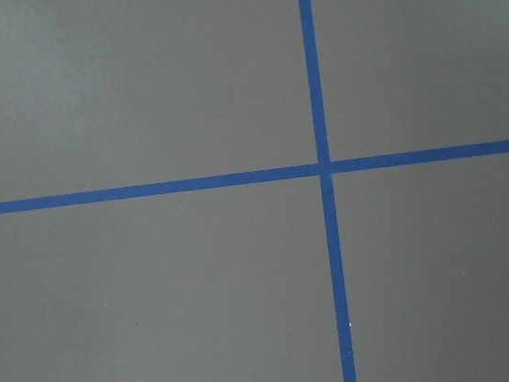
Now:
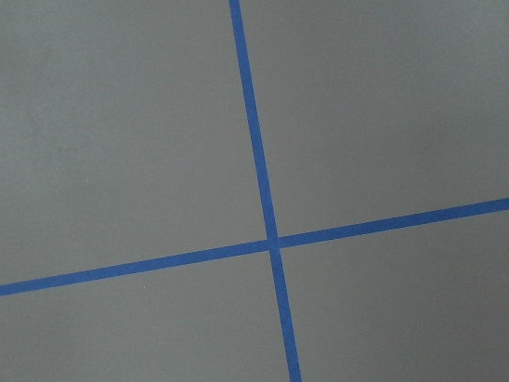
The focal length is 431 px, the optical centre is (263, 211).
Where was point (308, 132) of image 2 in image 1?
[370, 46]
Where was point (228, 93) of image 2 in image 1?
out of view
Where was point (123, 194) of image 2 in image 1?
[161, 107]
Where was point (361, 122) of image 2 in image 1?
[431, 36]
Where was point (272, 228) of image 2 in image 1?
[324, 152]
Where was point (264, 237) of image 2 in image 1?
[314, 161]
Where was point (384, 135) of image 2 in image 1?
[455, 52]
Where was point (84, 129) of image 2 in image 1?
[120, 34]
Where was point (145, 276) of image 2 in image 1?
[183, 197]
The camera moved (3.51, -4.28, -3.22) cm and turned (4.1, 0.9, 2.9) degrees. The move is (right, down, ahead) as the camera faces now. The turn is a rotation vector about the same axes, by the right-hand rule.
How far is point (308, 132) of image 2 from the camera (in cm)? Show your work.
Same point in image 1: (370, 46)
Lens distortion: small
Without the rotation = (370, 46) rotated by (-4.1, -0.9, -2.9) degrees = (353, 76)
Shift in y = 76 - 132 = -56 px
Pixels from centre = 76 - 211 = -135 px
Depth = (focal length × move down - pixels from centre × move ahead) / shift = (431 × (-4.28) - (-135) × (-3.22)) / (-56) = (-1844.68 - 434.7) / (-56) = -2279.38 / (-56) = 40.7 cm
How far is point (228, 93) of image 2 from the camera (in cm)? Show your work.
Same point in image 1: out of view, so can't triangulate
Estimated depth ≈ 41.4 cm
